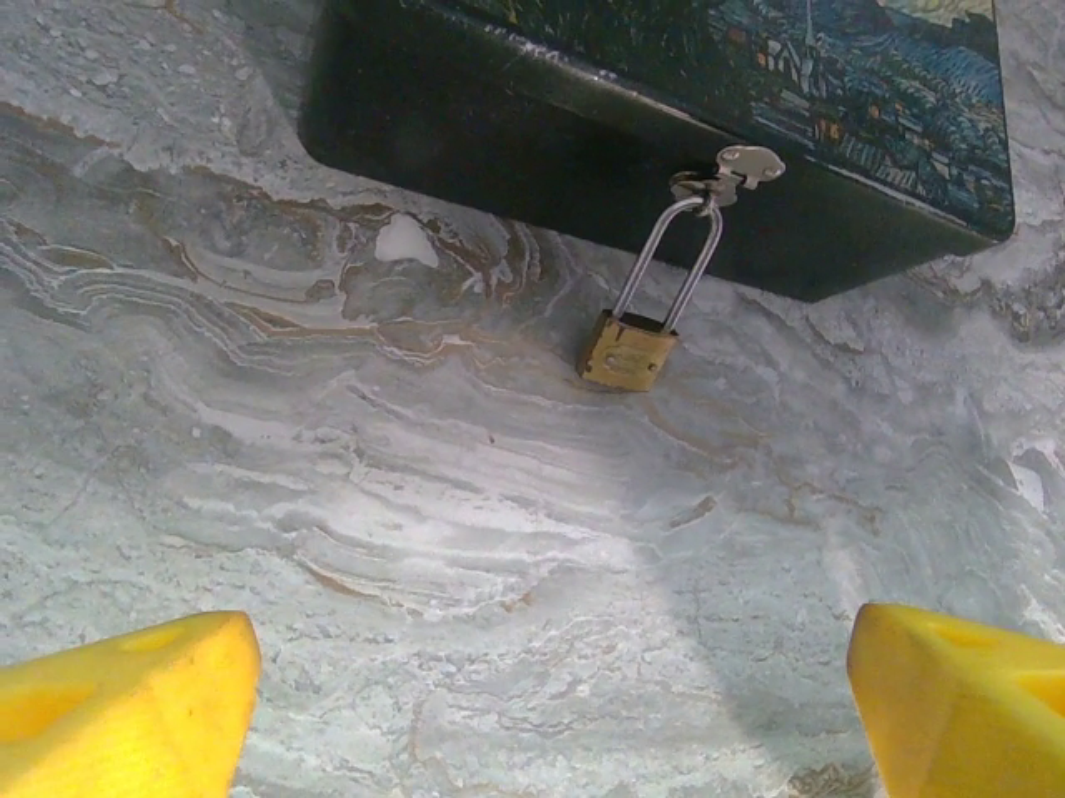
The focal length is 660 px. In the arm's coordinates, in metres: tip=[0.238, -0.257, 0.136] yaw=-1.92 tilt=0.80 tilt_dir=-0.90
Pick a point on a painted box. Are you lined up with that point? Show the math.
Painted box: pixel (500, 123)
Going straight down, the gripper lands at: (361, 589)
Error right in the image ≈ 0.019 m
Error up in the image ≈ 0.129 m
Image right, in the arm's axes = (cos(yaw), sin(yaw)) = (cos(-1.92), sin(-1.92)) = (-0.342, -0.940)
Image up, in the arm's axes = (-sin(yaw), cos(yaw)) = (0.940, -0.342)
Move = error right × image right + error up × image up = 0.019 × (-0.342, -0.940) + 0.129 × (0.940, -0.342) = (0.115, -0.062) m
New position = tip + move = (0.238, -0.257) + (0.115, -0.062) = (0.353, -0.319) m
Distance to move = √(0.115² + (-0.062)²) = 0.131 m
Lined up (within 0.02 m)? 0.131 ≥ 0.02, so no
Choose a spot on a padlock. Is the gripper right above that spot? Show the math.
Padlock: pixel (629, 351)
Going straight down, the gripper lands at: (361, 589)
Error right in the image ≈ 0.085 m
Error up in the image ≈ 0.080 m
Image right, in the arm's axes = (cos(yaw), sin(yaw)) = (cos(-1.92), sin(-1.92)) = (-0.342, -0.940)
Image up, in the arm's axes = (-sin(yaw), cos(yaw)) = (0.940, -0.342)
Move = error right × image right + error up × image up = 0.085 × (-0.342, -0.940) + 0.080 × (0.940, -0.342) = (0.046, -0.107) m
New position = tip + move = (0.238, -0.257) + (0.046, -0.107) = (0.284, -0.364) m
Distance to move = √(0.046² + (-0.107)²) = 0.116 m
Lined up (within 0.02 m)? 0.116 ≥ 0.02, so no
